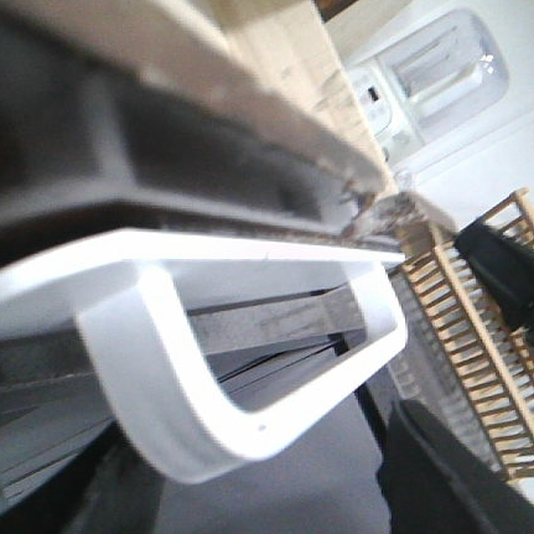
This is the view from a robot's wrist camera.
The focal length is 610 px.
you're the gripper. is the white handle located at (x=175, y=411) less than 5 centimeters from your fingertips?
yes

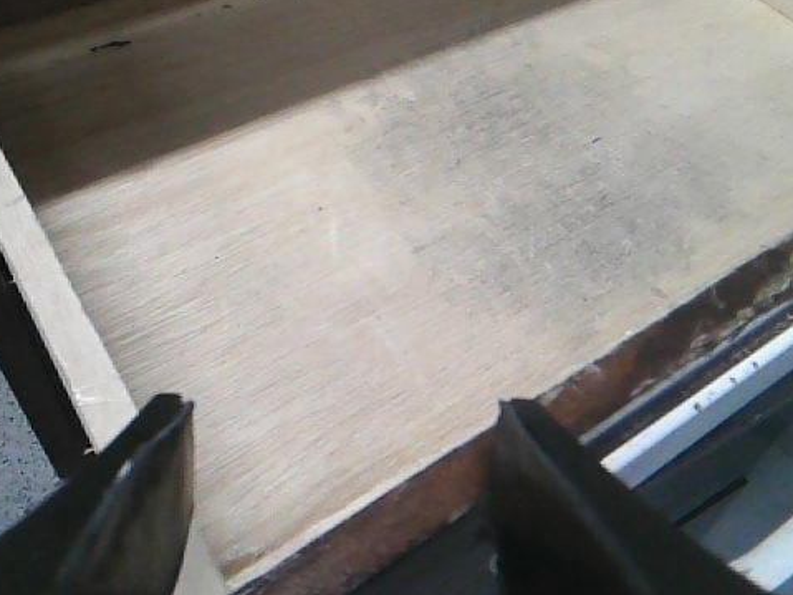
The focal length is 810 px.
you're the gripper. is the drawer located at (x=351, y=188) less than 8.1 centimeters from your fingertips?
no

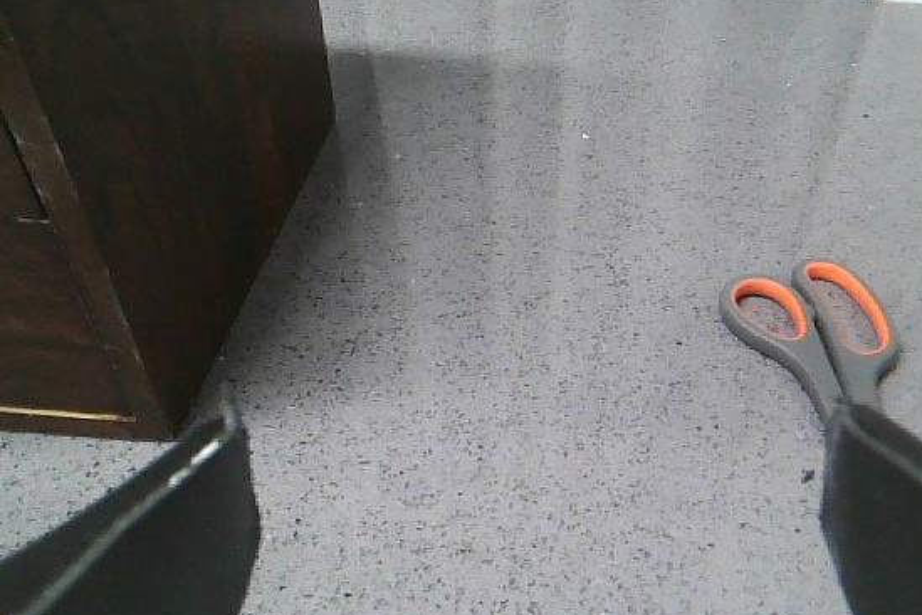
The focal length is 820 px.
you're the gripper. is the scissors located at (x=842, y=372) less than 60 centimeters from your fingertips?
yes

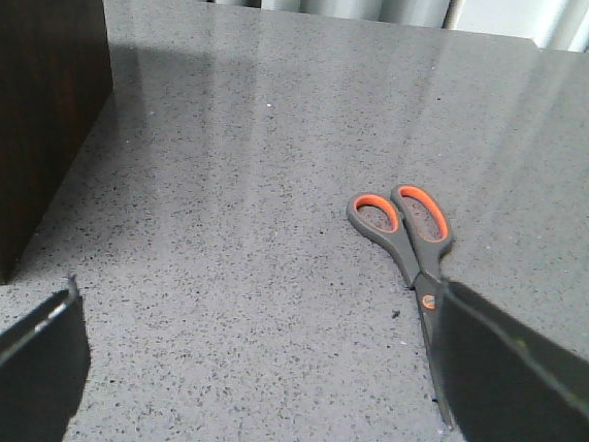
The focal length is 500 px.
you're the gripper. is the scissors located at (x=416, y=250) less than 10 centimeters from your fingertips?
no

